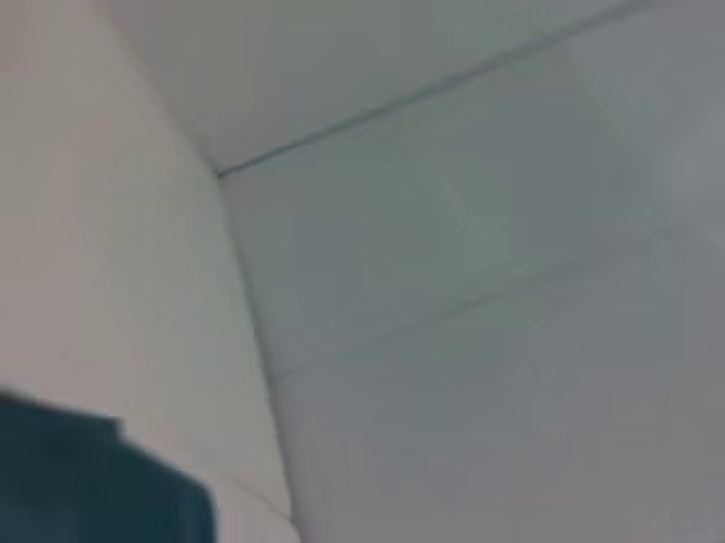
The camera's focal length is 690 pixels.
Input: Along the viewing direction, how far away is point (707, 371) (inches)?
Output: 29.1 in
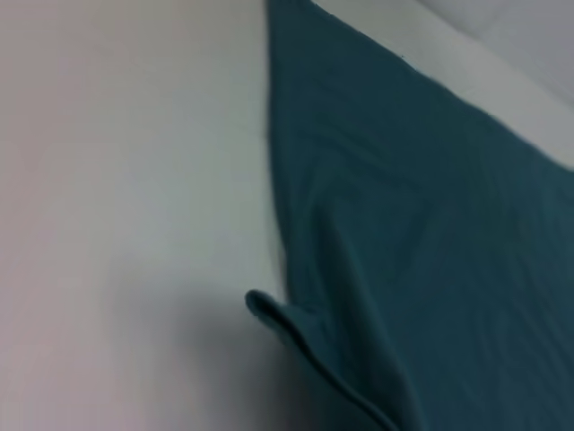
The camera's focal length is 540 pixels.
Input: Along the viewing direction, how far away is point (257, 361) (inches)?
Output: 9.8 in
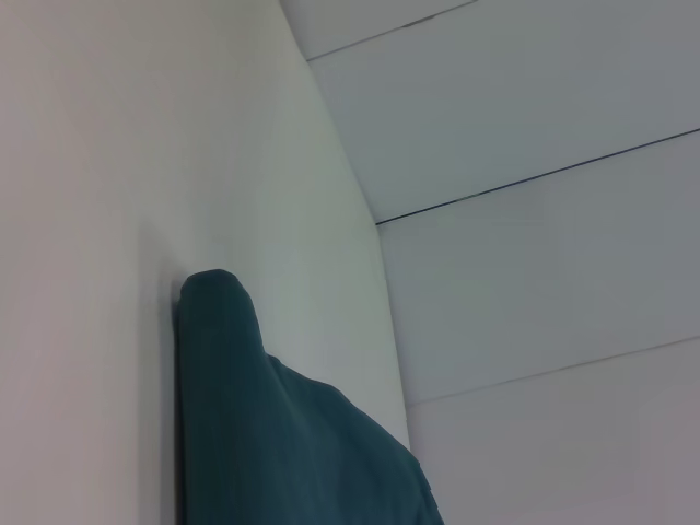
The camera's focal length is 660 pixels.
Input: Along the viewing direction, how far away is point (56, 224) (inches)?
Output: 10.7 in
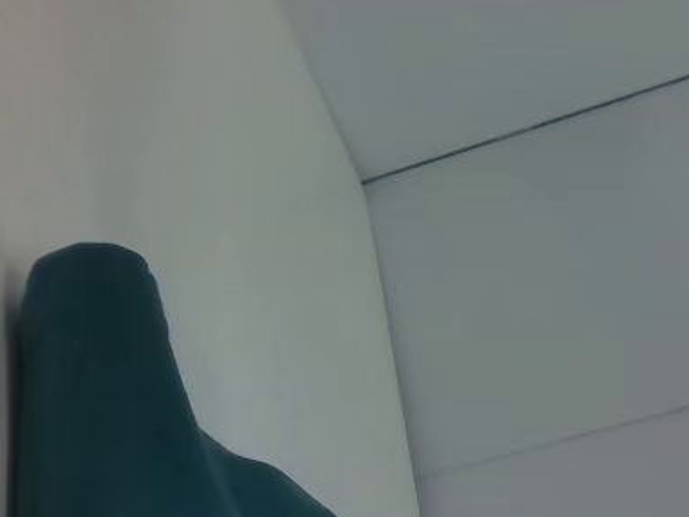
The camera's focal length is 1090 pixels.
Input: Along the viewing direction, how far away is point (203, 24) (inches)?
Output: 28.1 in
